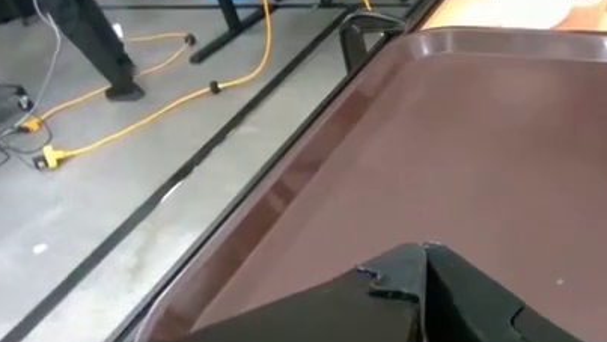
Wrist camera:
What's the distance from my viewpoint to the spot at pixel column 64, row 82? Answer: From the viewpoint of this photo, the spot at pixel column 64, row 82 is 3.02 meters away.
How far back from the lens is the spot at pixel column 109, row 205? Answer: The distance from the camera to the spot at pixel column 109, row 205 comes out to 1.93 meters.
Judging by depth only, is the spot at pixel column 559, row 237 nearer to the viewer than the spot at pixel column 89, row 166? Answer: yes
What is the distance between the spot at pixel column 205, row 256 and the spot at pixel column 109, row 205, measured point to point? Answer: From the spot at pixel column 205, row 256 to the spot at pixel column 109, row 205 it is 1.72 meters.
Of the two, the spot at pixel column 181, row 116 and the spot at pixel column 205, row 256, which is closest to the camera? Answer: Looking at the spot at pixel column 181, row 116 and the spot at pixel column 205, row 256, what sits nearer the lens is the spot at pixel column 205, row 256.
In three-dimensional space, how far apart are the spot at pixel column 89, row 166 and the spot at pixel column 181, row 116? Answer: A straight line from the spot at pixel column 89, row 166 to the spot at pixel column 181, row 116 would be 0.44 meters long.
how far away is the spot at pixel column 2, row 21 from the camera in this shot Answer: The depth of the spot at pixel column 2, row 21 is 4.16 meters.
